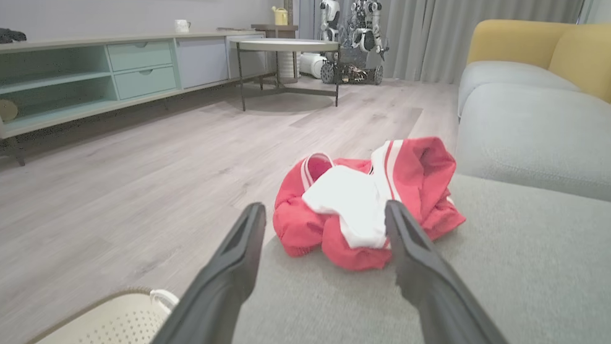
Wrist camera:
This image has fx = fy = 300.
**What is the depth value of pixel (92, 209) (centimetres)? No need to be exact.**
It's about 108 centimetres away.

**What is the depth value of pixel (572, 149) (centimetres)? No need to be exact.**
It's about 63 centimetres away.

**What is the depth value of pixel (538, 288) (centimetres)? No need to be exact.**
It's about 26 centimetres away.

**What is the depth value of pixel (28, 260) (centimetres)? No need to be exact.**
It's about 84 centimetres away.

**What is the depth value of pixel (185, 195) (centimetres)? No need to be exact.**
It's about 116 centimetres away.

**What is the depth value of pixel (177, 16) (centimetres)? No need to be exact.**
It's about 238 centimetres away.

